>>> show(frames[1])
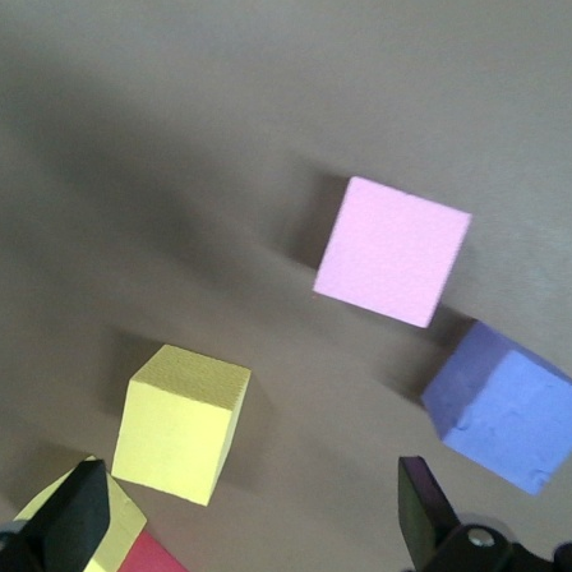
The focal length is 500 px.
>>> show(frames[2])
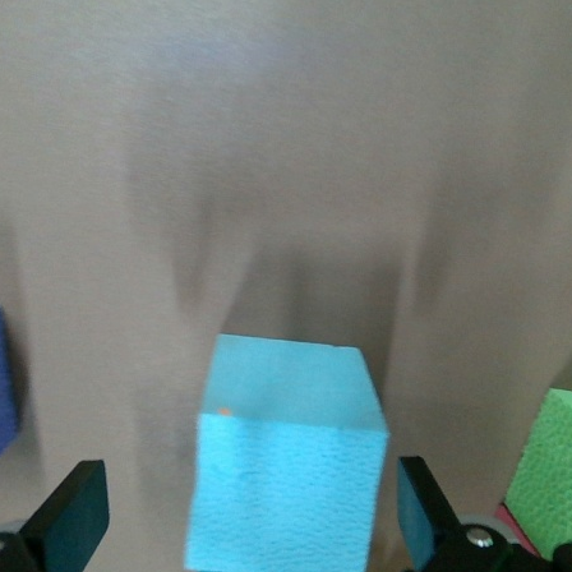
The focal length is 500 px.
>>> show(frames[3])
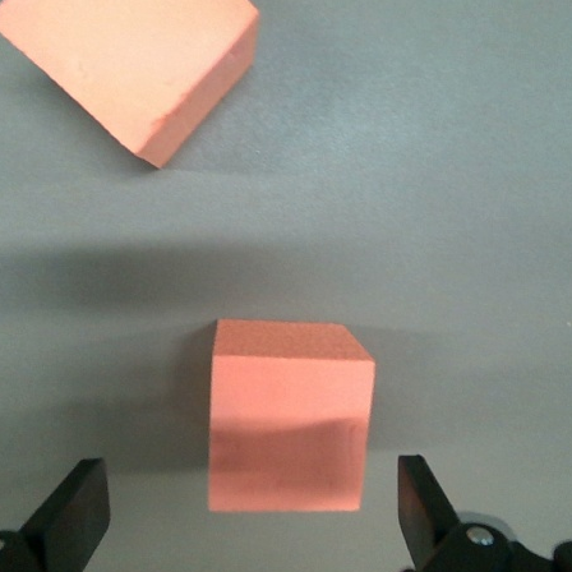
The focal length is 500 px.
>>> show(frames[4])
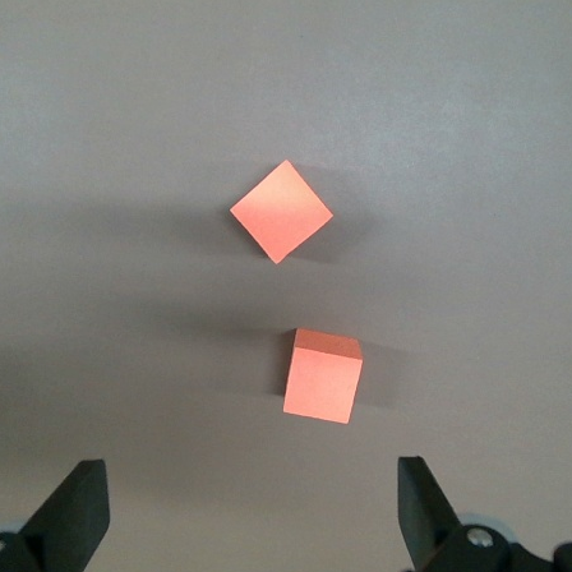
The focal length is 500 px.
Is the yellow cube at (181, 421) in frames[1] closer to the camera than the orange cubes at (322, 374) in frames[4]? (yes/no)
yes
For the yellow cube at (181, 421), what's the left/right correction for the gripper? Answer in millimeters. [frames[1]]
46mm to the left
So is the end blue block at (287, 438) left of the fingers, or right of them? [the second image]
right
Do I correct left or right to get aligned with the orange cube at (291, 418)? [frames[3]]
right
